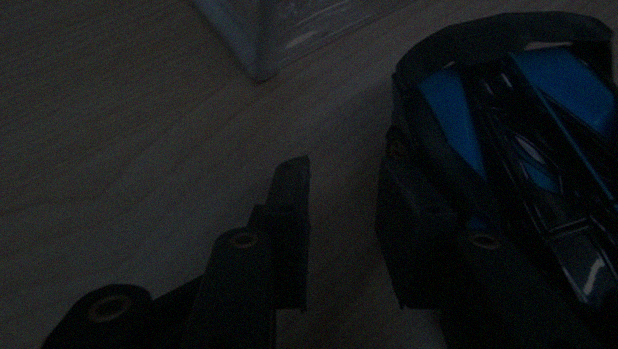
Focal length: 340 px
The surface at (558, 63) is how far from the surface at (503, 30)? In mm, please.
16 millimeters
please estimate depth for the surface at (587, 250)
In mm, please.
74 millimeters
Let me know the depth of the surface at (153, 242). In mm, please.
108 millimeters
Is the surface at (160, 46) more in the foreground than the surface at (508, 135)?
No
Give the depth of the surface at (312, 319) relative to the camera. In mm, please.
100 millimeters
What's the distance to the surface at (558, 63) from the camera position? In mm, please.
86 millimeters
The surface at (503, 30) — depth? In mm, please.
87 millimeters
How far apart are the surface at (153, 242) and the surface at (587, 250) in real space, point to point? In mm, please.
115 millimeters
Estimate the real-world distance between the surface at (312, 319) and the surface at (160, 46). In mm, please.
118 millimeters
